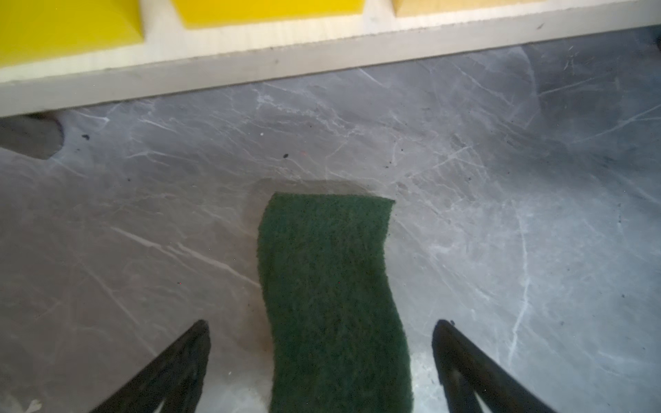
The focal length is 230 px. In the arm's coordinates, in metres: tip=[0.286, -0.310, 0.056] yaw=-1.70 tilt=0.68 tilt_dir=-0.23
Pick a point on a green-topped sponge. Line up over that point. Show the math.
Green-topped sponge: at (343, 370)
Where the gripper would land: (317, 323)
Gap right in the picture ~ 0.013 m
Gap up in the picture ~ -0.020 m
Picture right, in the arm's axes = (cos(yaw), sin(yaw)) = (cos(-1.70), sin(-1.70)) = (-0.129, -0.992)
Picture up, in the arm's axes = (-sin(yaw), cos(yaw)) = (0.992, -0.129)
Move = gap right * picture right + gap up * picture up = 0.013 * (-0.129, -0.992) + (-0.020) * (0.992, -0.129) = (-0.022, -0.010) m
Goal = tip + move = (0.286, -0.310) + (-0.022, -0.010) = (0.264, -0.320) m
Length of the move = sqrt((-0.022)**2 + (-0.010)**2) = 0.024 m
Lined up to begin with (within 0.02 m)? 0.024 >= 0.02, so no
